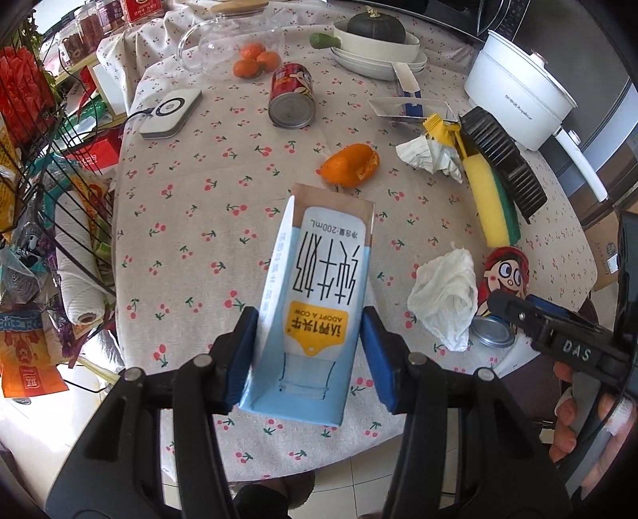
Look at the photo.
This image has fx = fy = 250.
Operator: Is the gap between the camera and point (398,230) smaller than 0.09 m? (Y/N)
Robot: N.
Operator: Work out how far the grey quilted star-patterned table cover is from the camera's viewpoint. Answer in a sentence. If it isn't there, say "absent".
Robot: absent
Operator: Is point (505,294) more in the foreground than the milk carton? (Y/N)
If it isn't there, say "absent".
Robot: N.
Operator: Length of the straight line joining point (264,454) and point (409,246)? Answer in a sentence.
Robot: The real-world distance between point (264,454) and point (409,246) is approximately 0.209 m.
